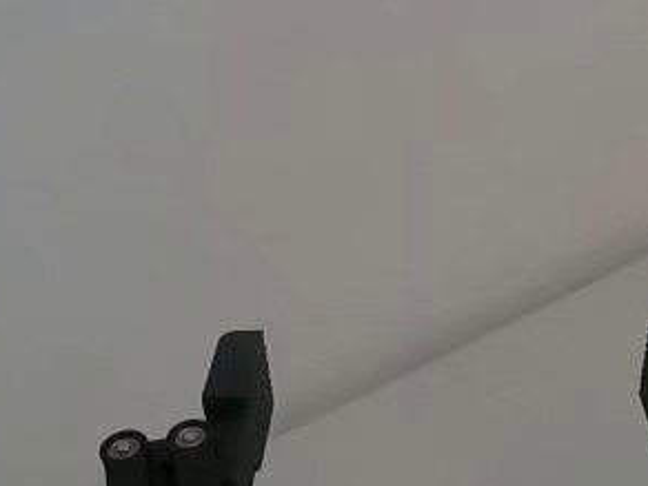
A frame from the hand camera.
<question>Please report the distance between the lens and the spot at (89, 382). Report lengths in mm. No need to be exact.</question>
<answer>388 mm.</answer>
<question>Looking at this photo, what's the depth of the spot at (524, 478)? Report lengths in mm. No need to be exact.</question>
<answer>351 mm.</answer>
<question>Quick one: depth of the spot at (573, 460)? Report lengths in mm. No need to be exact.</question>
<answer>352 mm.</answer>
